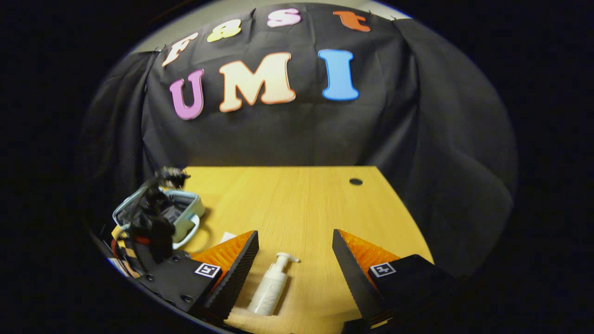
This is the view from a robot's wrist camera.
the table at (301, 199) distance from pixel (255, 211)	16 centimetres
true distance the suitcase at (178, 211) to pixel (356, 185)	71 centimetres
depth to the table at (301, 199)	51 centimetres
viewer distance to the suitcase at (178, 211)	41 centimetres
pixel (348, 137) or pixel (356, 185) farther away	Pixel (348, 137)
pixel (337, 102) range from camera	61 centimetres
